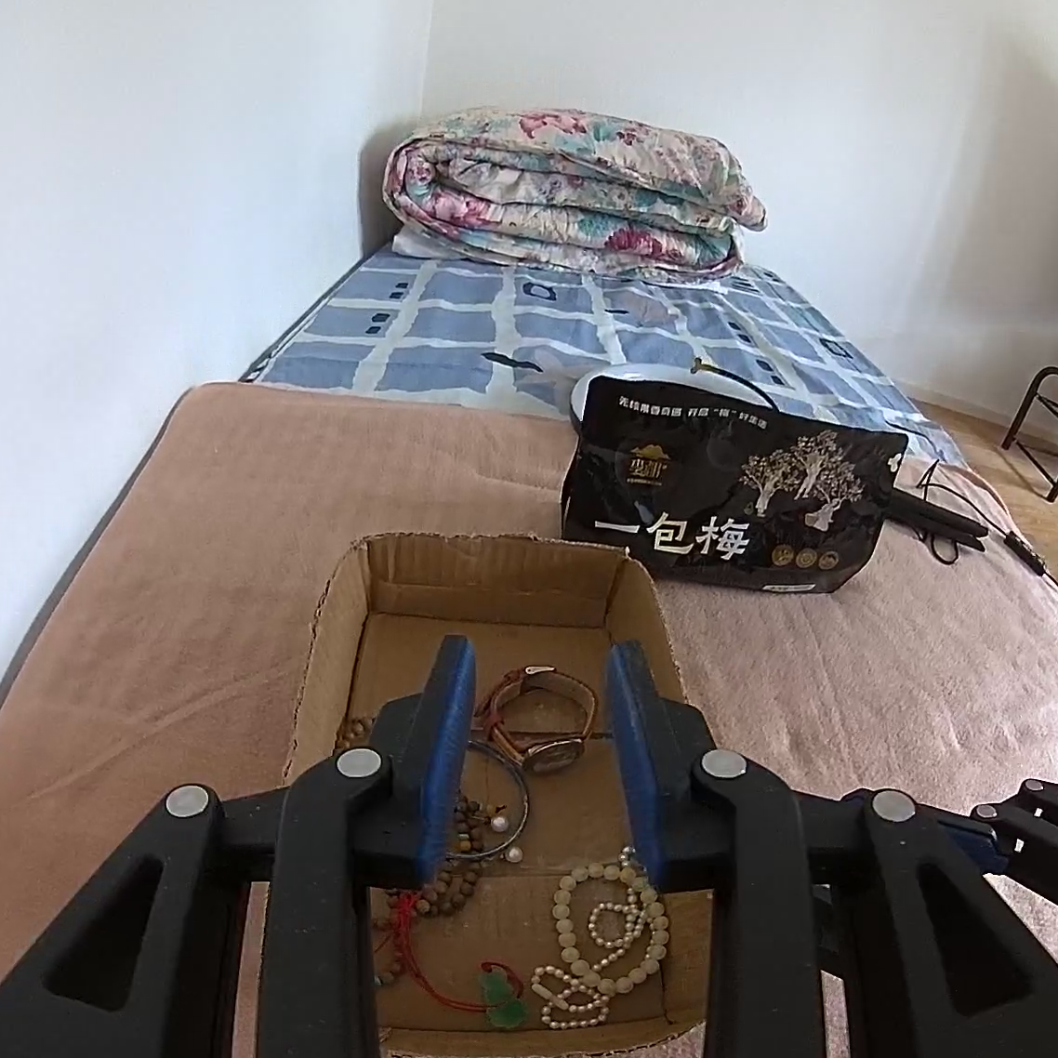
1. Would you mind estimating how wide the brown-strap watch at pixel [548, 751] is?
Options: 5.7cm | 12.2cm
5.7cm
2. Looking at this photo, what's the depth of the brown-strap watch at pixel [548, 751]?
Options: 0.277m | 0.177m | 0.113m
0.277m
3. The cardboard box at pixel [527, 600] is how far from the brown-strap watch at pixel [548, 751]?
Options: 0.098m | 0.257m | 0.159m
0.098m
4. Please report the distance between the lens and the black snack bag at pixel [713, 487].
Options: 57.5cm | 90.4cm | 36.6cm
36.6cm
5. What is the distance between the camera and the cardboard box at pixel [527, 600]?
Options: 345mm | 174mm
345mm
